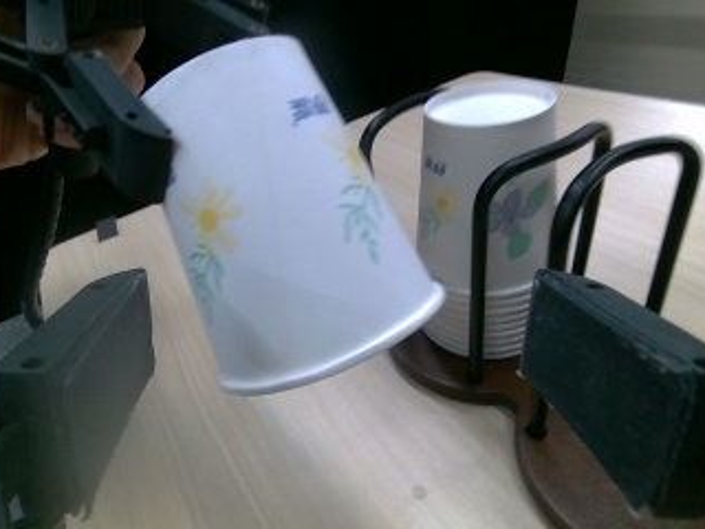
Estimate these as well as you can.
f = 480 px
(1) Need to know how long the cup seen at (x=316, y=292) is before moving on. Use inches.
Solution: 3.4 in.
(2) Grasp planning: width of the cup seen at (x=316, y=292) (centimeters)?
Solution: Probably around 5.6 cm.
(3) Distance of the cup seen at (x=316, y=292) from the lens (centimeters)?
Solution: 11.8 cm from the camera.
